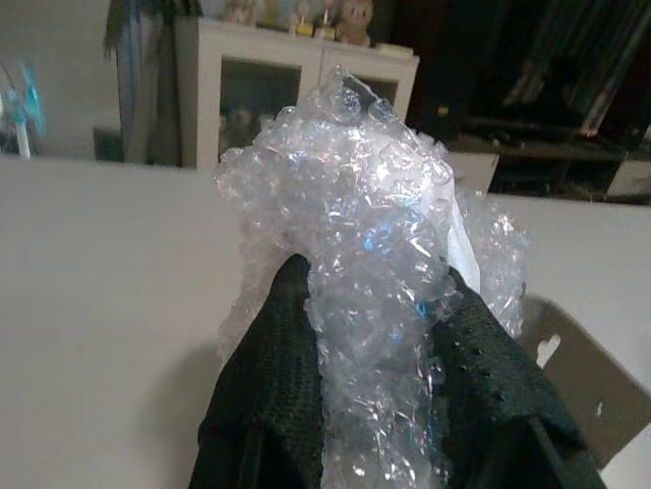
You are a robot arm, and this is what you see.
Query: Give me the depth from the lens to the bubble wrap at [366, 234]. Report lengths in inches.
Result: The depth is 3.4 inches.
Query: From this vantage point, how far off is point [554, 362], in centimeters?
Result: Approximately 21.0 centimeters.
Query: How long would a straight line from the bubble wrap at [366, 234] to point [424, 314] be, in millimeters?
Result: Best guess: 21 millimeters.
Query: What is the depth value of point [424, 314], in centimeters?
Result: 7.5 centimeters.
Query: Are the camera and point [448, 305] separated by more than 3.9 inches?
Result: no
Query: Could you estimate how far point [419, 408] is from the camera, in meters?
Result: About 0.071 meters.
